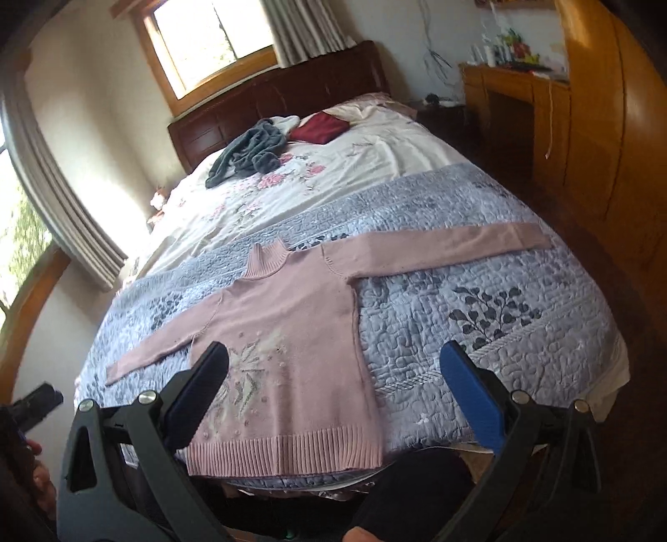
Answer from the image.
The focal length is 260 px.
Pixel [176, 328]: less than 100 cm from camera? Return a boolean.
true
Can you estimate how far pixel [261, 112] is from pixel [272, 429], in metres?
1.975 m
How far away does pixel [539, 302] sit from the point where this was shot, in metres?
0.352 m
